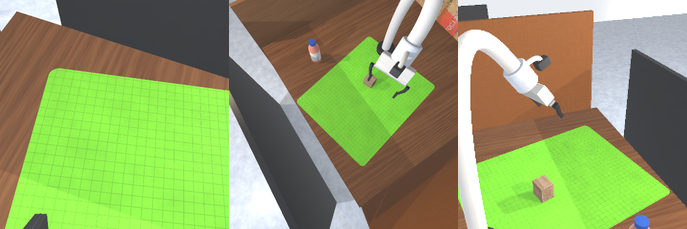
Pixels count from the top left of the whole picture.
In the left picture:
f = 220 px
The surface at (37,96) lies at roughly 377 millimetres from the camera.
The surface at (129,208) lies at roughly 307 millimetres from the camera.
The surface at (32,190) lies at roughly 313 millimetres from the camera.
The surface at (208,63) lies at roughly 603 millimetres from the camera.
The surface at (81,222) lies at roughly 298 millimetres from the camera.
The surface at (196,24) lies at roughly 516 millimetres from the camera.
